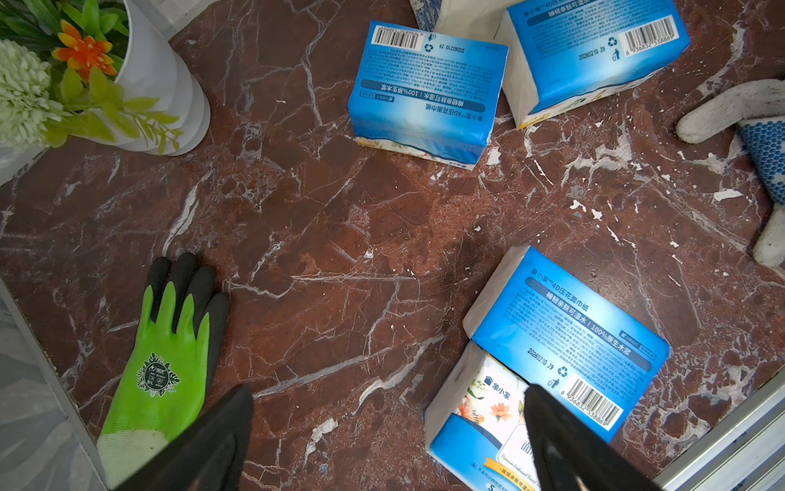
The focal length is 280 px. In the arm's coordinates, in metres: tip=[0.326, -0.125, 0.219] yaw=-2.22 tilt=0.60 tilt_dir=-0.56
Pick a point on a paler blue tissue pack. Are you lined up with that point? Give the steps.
Paler blue tissue pack: at (423, 99)
Going straight down, the gripper lands at: (403, 318)
Offset right in the image ≈ 0.022 m
Offset up in the image ≈ 0.188 m
Image right, in the arm's axes = (cos(yaw), sin(yaw)) = (cos(-2.22), sin(-2.22)) = (-0.605, -0.797)
Image up, in the arm's axes = (-sin(yaw), cos(yaw)) = (0.797, -0.605)
Move = offset right · image right + offset up · image up = 0.022 · (-0.605, -0.797) + 0.188 · (0.797, -0.605) = (0.137, -0.131) m
Target = tip + move = (0.326, -0.125) + (0.137, -0.131) = (0.463, -0.256) m
Length of the move = √(0.137² + (-0.131)²) = 0.190 m
Lined up (within 0.02 m)? 0.190 ≥ 0.02, so no
